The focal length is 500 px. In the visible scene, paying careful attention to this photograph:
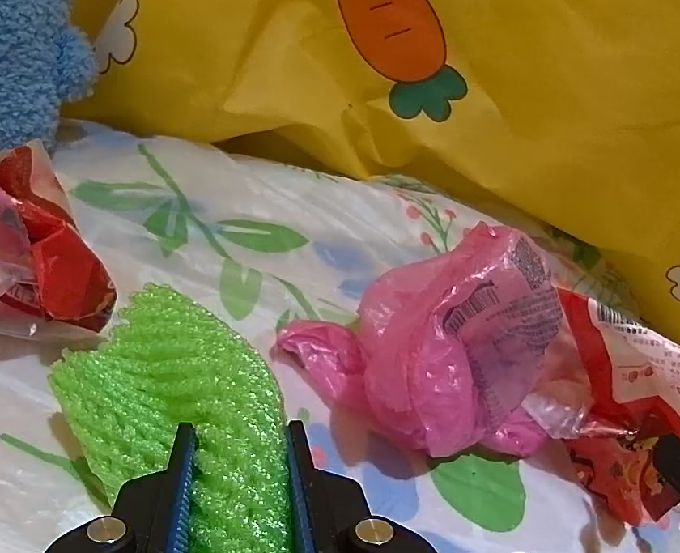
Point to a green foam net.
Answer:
(183,385)

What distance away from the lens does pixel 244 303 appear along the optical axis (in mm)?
239

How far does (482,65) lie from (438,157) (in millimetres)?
89

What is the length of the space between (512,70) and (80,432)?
1.251ft

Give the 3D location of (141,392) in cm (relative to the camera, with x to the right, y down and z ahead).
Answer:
(-5.2, 3.1, 12.0)

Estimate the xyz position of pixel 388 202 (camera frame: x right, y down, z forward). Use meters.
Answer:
(0.037, -0.055, 0.367)

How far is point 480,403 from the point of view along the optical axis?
0.20 metres

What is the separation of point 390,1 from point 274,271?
0.816 ft

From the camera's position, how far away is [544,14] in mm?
319

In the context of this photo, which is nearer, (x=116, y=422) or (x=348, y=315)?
(x=116, y=422)

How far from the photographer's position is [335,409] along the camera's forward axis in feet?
0.68

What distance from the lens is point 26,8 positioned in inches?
8.67

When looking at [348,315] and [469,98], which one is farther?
[469,98]

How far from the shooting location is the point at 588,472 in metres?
0.24

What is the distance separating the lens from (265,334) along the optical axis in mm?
228

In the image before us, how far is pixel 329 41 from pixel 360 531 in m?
0.35

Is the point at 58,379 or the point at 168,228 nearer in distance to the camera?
the point at 58,379

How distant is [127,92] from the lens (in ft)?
1.02
